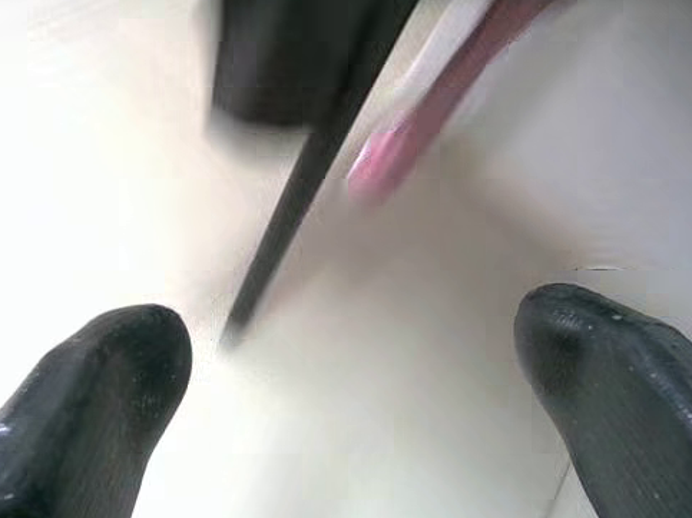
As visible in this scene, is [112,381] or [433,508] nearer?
[112,381]

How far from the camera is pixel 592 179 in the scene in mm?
940

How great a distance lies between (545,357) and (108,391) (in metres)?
0.066

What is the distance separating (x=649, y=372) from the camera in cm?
7.3

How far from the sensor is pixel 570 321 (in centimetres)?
9.1

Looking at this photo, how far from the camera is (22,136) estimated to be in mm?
835

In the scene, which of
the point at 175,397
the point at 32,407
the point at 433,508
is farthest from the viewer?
the point at 433,508

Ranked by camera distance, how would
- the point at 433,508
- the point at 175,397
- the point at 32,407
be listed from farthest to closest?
the point at 433,508, the point at 175,397, the point at 32,407

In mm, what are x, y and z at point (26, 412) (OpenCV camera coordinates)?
(-36, 17, 64)

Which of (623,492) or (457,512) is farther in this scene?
(457,512)

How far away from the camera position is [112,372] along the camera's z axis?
0.075 meters

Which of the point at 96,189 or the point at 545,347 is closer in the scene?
the point at 545,347

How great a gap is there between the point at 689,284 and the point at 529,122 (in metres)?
0.361

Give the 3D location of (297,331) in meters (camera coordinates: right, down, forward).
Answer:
(-0.072, 0.105, 0.851)

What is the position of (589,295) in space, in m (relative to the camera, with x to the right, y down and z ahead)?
(0.039, 0.006, 0.097)

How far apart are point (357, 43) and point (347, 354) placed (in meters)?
0.573

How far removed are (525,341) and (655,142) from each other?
91.3 cm

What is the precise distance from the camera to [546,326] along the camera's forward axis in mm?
95

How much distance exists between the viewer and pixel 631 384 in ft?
0.249

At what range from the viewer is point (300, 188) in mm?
519

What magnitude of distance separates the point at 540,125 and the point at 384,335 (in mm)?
404

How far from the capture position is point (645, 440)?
7.3 cm

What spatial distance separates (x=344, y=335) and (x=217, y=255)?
0.224 meters
